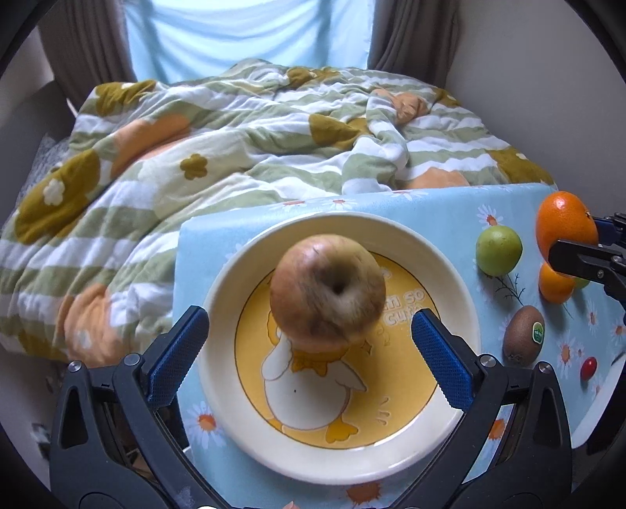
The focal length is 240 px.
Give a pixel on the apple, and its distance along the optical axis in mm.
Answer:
(328, 292), 125 mm

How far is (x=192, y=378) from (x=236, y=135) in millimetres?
524

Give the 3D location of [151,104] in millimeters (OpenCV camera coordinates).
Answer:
(-468, -396, 506)

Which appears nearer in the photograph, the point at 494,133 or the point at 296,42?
the point at 494,133

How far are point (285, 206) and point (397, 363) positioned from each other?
185 millimetres

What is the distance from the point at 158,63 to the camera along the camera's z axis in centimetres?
82.6

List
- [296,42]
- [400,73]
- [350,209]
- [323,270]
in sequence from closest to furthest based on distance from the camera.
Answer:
[323,270] < [350,209] < [296,42] < [400,73]

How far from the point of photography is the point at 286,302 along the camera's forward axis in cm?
12.2

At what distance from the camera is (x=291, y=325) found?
0.122 m

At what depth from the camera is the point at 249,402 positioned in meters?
0.134

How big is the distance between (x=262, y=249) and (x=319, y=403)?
119 mm

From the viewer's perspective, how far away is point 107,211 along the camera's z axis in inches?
15.59

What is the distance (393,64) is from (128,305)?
59.26 inches

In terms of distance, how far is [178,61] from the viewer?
0.868 meters

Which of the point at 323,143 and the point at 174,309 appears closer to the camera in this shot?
the point at 174,309

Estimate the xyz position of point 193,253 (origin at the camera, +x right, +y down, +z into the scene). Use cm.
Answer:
(-10.9, 1.3, 20.6)

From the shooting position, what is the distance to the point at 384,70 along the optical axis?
1.046m

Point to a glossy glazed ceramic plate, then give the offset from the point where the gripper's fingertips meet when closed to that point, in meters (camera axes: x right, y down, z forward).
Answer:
(442, 274), offset (0.105, -0.007, 0.040)

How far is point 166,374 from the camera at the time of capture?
0.210 ft
